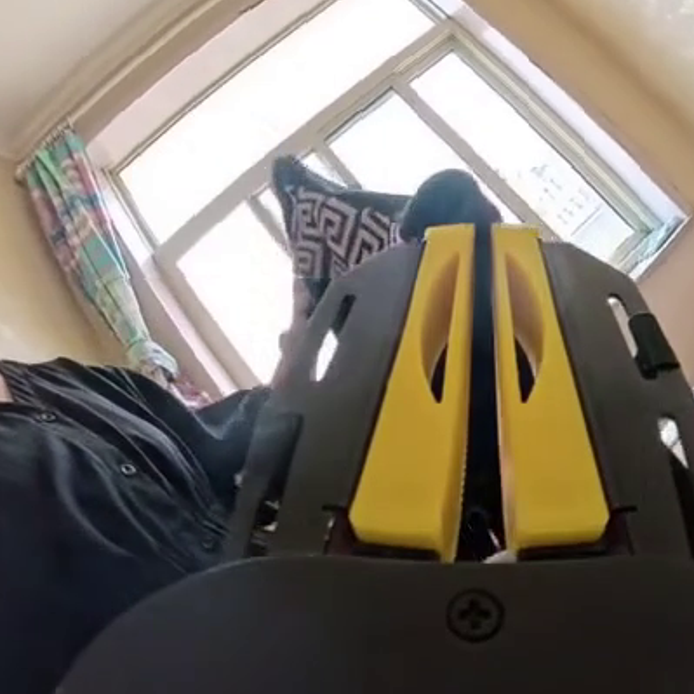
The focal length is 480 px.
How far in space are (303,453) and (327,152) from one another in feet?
6.888

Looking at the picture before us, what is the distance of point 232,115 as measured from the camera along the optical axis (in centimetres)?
209.3

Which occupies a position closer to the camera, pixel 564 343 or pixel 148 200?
pixel 564 343

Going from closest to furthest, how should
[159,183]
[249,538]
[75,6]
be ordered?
[249,538], [75,6], [159,183]

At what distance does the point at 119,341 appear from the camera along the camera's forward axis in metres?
1.760

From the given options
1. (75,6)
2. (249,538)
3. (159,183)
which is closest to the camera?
(249,538)

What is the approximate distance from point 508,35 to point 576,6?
30.4 cm

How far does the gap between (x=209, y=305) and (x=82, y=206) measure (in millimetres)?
659

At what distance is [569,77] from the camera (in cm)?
149.8

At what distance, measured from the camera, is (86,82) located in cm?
177.2

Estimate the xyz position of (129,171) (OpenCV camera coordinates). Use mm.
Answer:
(-1085, -783, 2177)

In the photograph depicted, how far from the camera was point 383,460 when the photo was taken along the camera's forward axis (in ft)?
0.241

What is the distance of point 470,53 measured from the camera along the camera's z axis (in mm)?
1802

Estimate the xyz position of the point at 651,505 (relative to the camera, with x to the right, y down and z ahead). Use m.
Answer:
(0.040, 0.024, 0.058)

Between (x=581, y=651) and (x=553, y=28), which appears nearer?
(x=581, y=651)

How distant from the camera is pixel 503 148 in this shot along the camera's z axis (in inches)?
70.88

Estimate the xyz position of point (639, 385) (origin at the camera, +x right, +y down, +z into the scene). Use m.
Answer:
(0.047, 0.008, 0.070)

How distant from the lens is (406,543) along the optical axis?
66 millimetres

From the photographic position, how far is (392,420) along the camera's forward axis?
7.8 cm

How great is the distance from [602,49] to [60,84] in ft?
7.590

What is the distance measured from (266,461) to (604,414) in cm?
5.3

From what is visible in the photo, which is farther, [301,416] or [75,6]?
[75,6]

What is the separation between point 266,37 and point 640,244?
1950 mm
